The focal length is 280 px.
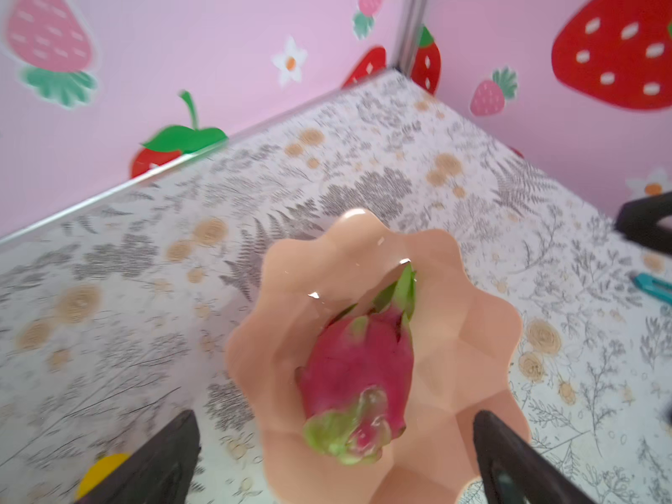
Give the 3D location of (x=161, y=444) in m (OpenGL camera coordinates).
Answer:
(-0.047, -0.049, -0.076)

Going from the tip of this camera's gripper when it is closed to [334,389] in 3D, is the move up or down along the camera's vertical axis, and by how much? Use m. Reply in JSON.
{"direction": "down", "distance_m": 0.032}

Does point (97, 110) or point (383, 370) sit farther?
point (97, 110)

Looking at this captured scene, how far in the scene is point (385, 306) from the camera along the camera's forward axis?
24.7 cm

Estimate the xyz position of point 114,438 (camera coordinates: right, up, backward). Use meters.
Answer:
(-0.189, -0.149, -0.239)

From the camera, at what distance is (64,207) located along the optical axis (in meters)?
0.34

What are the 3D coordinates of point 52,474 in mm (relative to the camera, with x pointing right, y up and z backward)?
(-229, -168, -225)

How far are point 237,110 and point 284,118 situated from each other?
0.233ft

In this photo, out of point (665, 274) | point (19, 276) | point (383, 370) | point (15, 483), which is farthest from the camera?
point (665, 274)

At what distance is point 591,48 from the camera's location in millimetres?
372

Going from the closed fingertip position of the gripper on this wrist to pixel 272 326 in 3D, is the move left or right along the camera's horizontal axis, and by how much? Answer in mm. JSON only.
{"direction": "left", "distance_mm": 57}

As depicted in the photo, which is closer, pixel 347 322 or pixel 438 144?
pixel 347 322

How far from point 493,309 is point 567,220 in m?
0.24

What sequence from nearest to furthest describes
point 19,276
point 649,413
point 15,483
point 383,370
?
point 383,370, point 15,483, point 649,413, point 19,276

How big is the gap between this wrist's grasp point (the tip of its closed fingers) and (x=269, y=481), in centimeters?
14.1

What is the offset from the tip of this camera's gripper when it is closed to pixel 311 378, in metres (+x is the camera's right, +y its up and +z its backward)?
(-0.018, -0.031, -0.107)

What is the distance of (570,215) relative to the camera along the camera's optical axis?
0.40 m

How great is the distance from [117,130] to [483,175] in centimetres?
48.6

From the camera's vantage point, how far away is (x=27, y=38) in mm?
253

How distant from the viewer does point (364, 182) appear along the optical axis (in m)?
0.40

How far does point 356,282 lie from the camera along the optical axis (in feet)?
0.93

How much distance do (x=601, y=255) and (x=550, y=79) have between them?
24.8 centimetres

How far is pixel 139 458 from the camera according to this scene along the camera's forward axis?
0.232 feet

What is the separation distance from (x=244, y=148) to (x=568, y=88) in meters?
0.47

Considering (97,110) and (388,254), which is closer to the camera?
(388,254)

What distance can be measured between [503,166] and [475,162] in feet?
0.14

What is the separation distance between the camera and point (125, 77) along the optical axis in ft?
1.04
